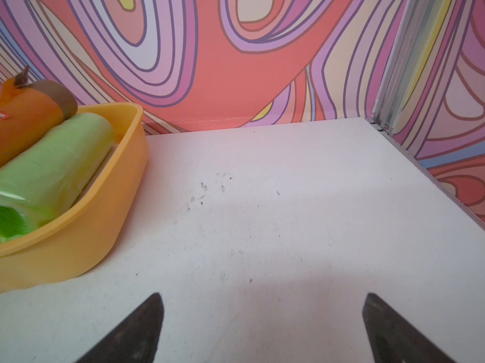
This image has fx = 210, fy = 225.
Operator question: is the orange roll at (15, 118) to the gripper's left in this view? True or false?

true

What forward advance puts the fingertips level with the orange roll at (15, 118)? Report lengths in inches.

5.0 inches

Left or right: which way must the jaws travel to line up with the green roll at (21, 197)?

left

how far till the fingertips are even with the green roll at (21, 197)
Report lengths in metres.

0.067 metres

